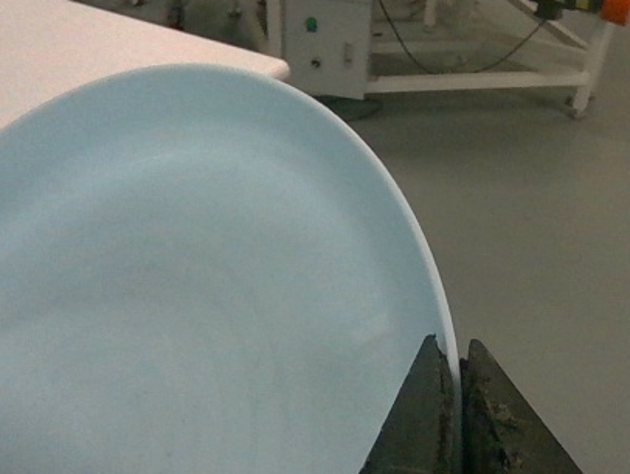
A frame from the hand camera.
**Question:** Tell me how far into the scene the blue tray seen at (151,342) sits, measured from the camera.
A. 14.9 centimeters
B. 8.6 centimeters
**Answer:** A.

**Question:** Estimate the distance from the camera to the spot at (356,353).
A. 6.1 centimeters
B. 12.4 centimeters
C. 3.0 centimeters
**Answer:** B.

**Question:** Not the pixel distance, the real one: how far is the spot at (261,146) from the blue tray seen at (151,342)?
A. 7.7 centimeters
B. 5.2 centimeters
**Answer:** B.

